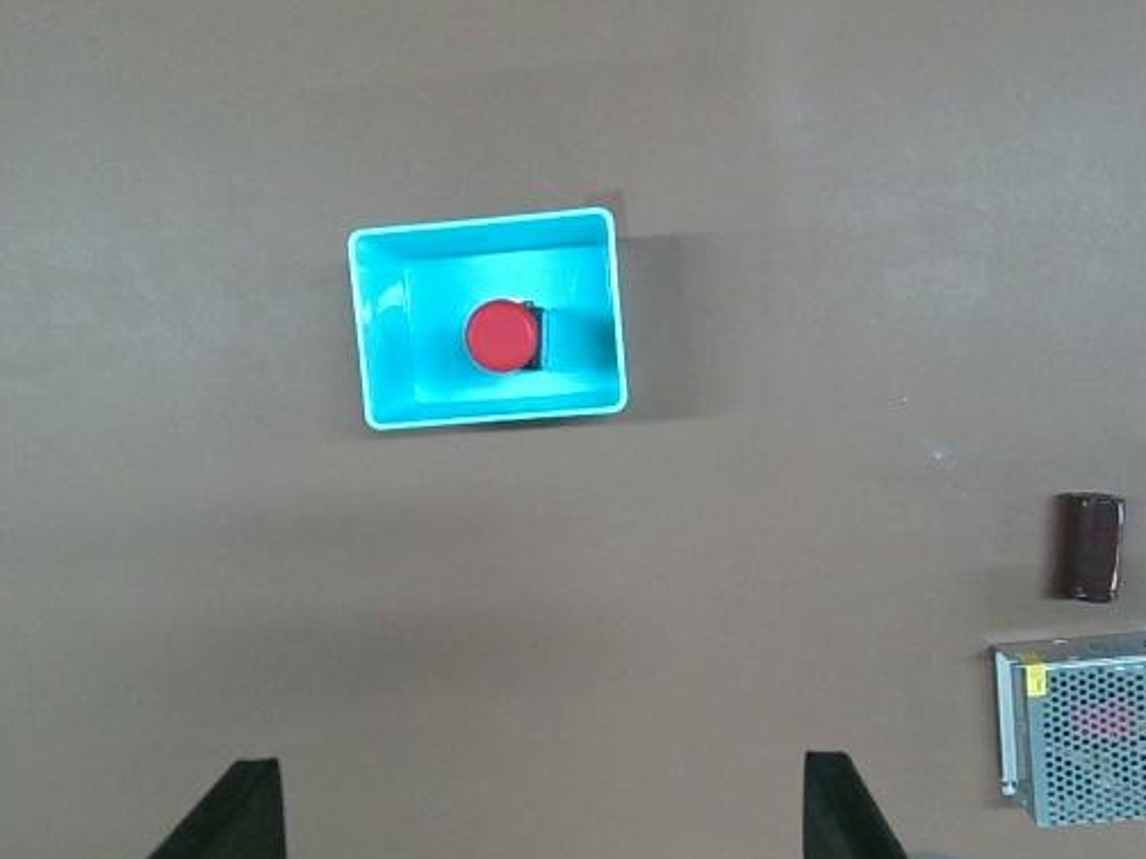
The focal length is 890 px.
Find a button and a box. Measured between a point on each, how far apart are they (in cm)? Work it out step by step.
Button: pixel (500, 336), depth ~ 46.4 cm
Box: pixel (381, 331), depth ~ 50.5 cm
Difference across the image ~ 7.3 cm
Depth difference = 50.5 - 46.4 = 4.1 cm
Straight-line distance = sqrt(difference across the image**2 + depth difference**2) = sqrt(7.3**2 + 4.1**2) = 8.4 cm
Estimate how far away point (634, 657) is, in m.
0.558
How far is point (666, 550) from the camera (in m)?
0.550
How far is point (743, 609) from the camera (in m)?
0.550
